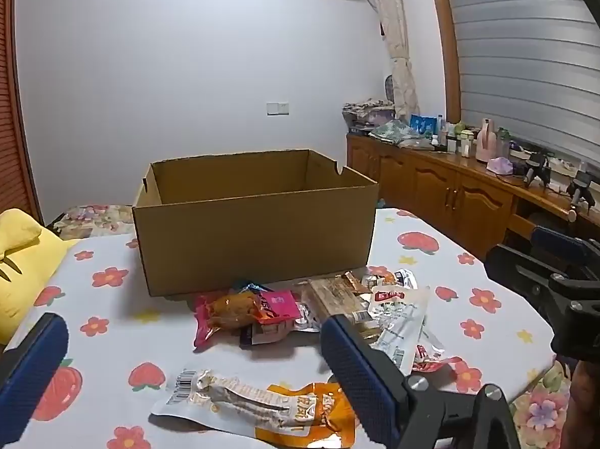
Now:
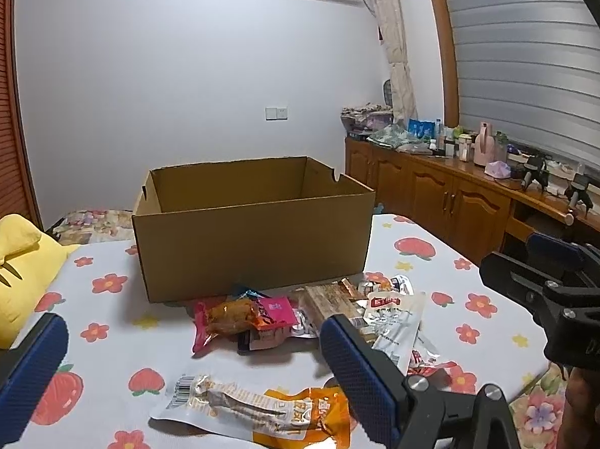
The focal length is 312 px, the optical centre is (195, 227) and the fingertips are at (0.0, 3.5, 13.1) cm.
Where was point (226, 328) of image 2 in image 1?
[228, 322]
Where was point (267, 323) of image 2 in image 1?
[270, 317]
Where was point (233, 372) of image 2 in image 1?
[235, 366]
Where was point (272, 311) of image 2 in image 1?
[275, 305]
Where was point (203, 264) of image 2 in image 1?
[205, 256]
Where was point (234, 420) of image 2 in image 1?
[237, 416]
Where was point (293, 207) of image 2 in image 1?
[296, 199]
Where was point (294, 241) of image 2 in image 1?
[297, 233]
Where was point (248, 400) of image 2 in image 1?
[251, 396]
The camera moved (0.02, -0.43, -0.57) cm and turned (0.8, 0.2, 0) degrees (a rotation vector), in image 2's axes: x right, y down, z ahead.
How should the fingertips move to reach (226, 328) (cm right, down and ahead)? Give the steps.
Match in image 1: (228, 322)
Lens distortion: small
With the camera's turn undone = (228, 322) rotated by (-0.8, -0.2, 0) degrees = (227, 327)
Shift in x = 227 - 226 = 1 px, too small to triangulate
Estimated depth ≈ 30.4 cm
Right of the camera ≈ 3.2 cm
Down from the camera ≈ 10.3 cm
Offset = (right, down, depth) - fingertips = (3.2, 10.3, 30.4) - (0.0, 3.5, 13.1) = (3.2, 6.8, 17.3) cm
Between the fingers? no
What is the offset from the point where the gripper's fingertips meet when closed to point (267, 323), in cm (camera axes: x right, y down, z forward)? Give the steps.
Match in image 1: (270, 317)
Lens distortion: small
With the camera's turn undone = (270, 317) rotated by (-0.8, -0.2, 0) degrees = (269, 322)
Shift in x = 269 - 267 = 2 px, too small to triangulate
Estimated depth ≈ 28.3 cm
Right of the camera ≈ 6.9 cm
Down from the camera ≈ 9.3 cm
Offset = (right, down, depth) - fingertips = (6.9, 9.3, 28.3) - (0.0, 3.5, 13.1) = (6.9, 5.8, 15.2) cm
Between the fingers? no
